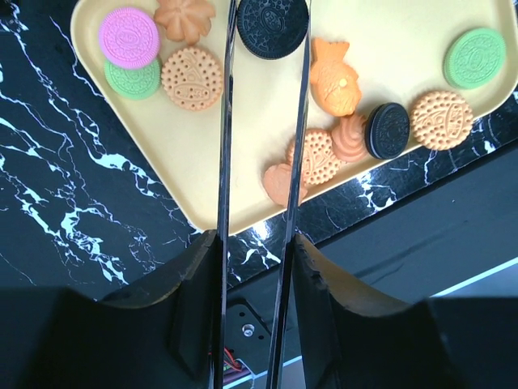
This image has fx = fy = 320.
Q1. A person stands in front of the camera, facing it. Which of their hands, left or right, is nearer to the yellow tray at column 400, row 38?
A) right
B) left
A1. B

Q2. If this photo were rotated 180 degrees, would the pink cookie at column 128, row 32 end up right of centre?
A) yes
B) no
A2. A

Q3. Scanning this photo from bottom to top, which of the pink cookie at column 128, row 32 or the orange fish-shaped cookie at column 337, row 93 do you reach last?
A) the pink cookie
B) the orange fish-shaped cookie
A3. A

